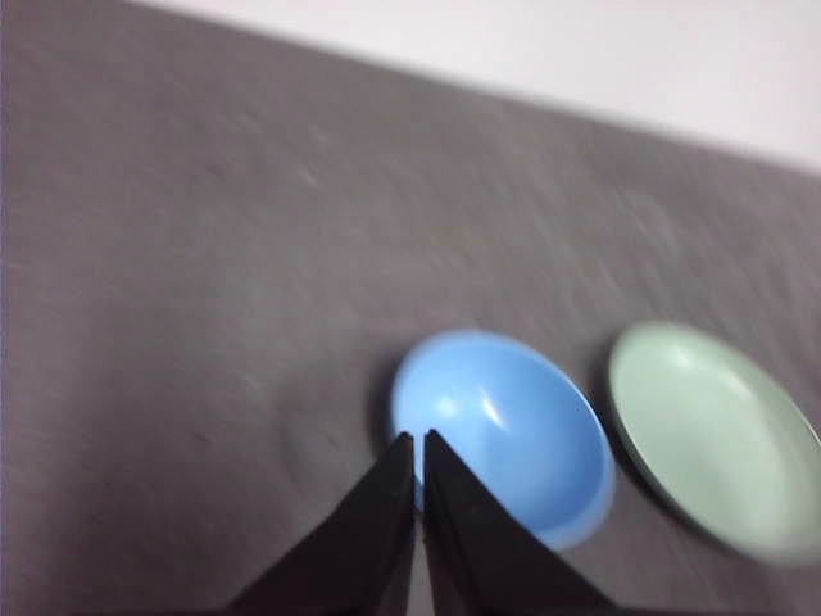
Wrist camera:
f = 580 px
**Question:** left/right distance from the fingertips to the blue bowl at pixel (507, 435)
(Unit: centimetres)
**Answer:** right 5.7

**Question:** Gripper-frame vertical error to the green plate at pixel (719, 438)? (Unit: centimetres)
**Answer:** down 19.2

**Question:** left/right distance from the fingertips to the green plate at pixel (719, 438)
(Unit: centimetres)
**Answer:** right 23.9

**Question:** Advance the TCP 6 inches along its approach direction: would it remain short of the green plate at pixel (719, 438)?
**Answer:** Yes.

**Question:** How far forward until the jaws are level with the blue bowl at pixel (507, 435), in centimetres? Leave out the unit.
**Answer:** 22.7

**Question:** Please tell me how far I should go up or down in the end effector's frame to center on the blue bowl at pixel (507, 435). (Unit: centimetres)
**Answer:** down 14.3

